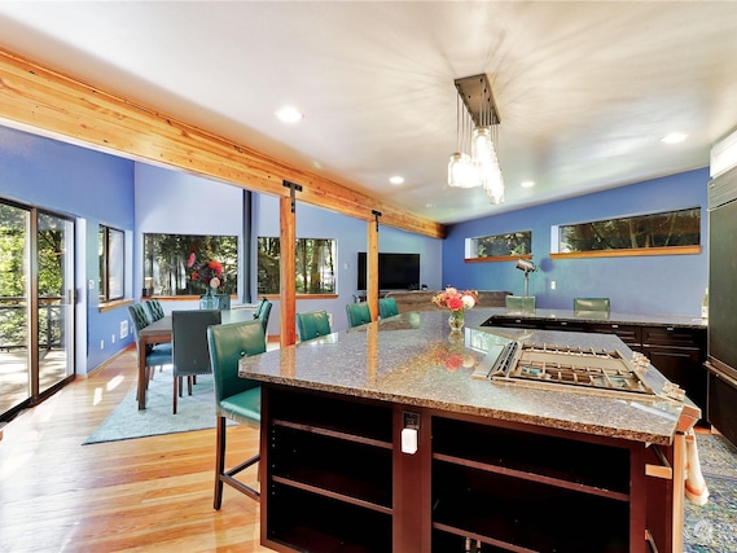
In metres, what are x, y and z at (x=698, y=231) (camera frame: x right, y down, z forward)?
(3.62, -0.50, 3.92)

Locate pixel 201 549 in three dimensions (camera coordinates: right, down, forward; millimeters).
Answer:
(-787, 1291, 1746)

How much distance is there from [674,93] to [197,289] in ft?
22.9

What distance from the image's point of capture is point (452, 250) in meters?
7.73

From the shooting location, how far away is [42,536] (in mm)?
1840

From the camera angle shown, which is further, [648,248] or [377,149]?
[648,248]

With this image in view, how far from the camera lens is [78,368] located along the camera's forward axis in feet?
14.7

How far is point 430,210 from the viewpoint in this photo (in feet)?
20.4

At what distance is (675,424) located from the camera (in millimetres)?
998

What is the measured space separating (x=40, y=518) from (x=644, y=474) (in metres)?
2.78

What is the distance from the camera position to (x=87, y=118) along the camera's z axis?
2213 millimetres

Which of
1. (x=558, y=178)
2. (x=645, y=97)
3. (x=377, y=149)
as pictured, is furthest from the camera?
(x=558, y=178)

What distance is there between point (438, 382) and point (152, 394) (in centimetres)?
367

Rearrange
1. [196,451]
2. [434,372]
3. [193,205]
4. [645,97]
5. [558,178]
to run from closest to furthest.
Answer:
[434,372], [645,97], [196,451], [558,178], [193,205]

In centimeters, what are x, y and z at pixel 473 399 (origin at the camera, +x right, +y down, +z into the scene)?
(35, 40, 120)

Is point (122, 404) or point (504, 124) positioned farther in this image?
point (122, 404)

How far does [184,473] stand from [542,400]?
232 cm

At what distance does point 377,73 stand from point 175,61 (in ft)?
3.49

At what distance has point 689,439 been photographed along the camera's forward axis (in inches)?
43.9

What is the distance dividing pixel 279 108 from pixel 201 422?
264 centimetres

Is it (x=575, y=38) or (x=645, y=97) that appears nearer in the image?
(x=575, y=38)

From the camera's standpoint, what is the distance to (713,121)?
2.58m

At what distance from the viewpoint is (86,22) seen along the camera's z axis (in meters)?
1.65
